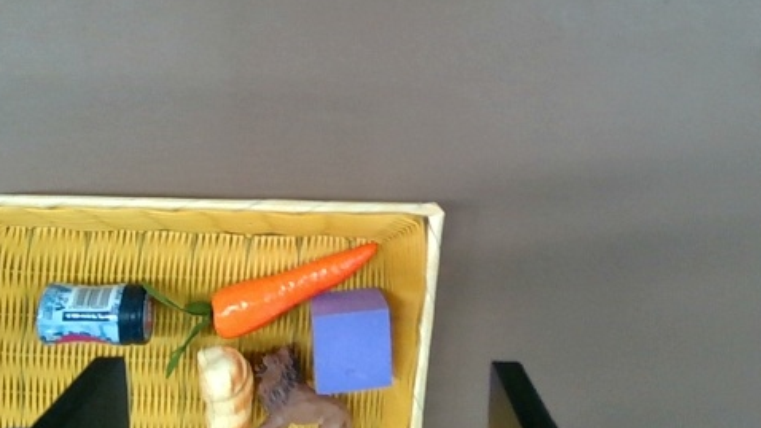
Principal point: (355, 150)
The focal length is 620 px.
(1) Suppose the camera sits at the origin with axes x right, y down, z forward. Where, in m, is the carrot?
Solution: (-0.091, 0.125, 0.489)
